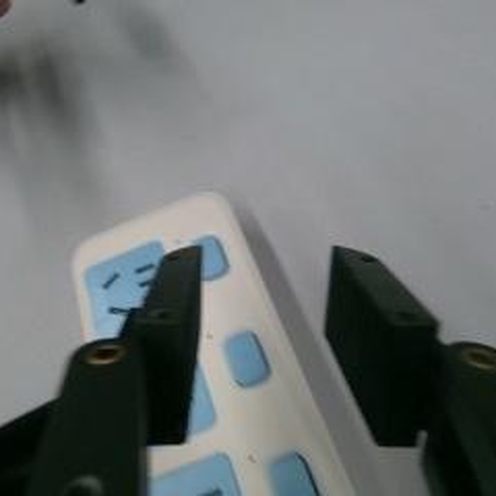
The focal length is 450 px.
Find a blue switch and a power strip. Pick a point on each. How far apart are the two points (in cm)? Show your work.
Blue switch: pixel (246, 358), depth ≈ 15.3 cm
Power strip: pixel (259, 449), depth ≈ 13.9 cm
Difference in the image plane ≈ 2.5 cm
Depth difference = 15.3 − 13.9 = 1.4 cm
Distance = √(difference in the image plane² + depth difference²) = √(2.5² + 1.4²) = 2.9 cm
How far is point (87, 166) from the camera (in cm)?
25.3
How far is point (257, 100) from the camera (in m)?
0.250
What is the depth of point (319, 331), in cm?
18.2
